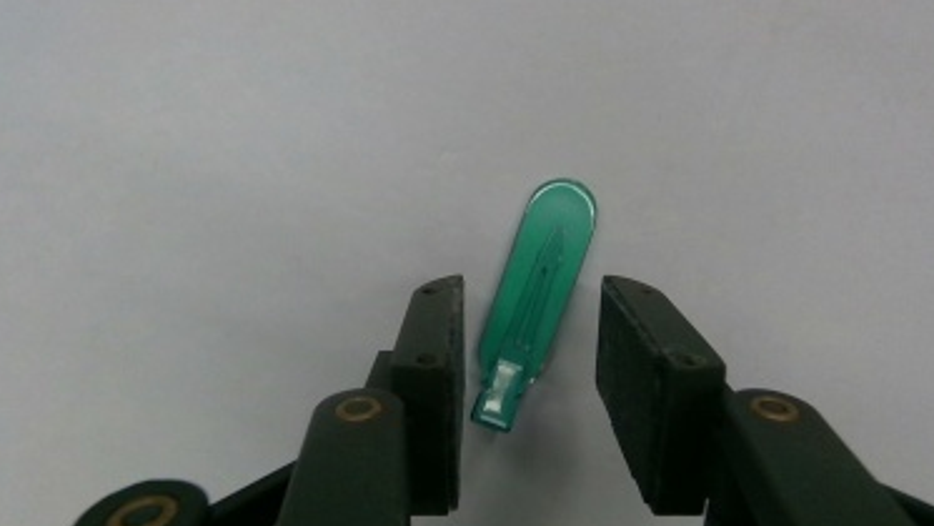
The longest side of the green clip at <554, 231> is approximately 5.5 cm.
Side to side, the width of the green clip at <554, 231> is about 1.4 cm.
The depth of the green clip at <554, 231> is 11.6 cm.
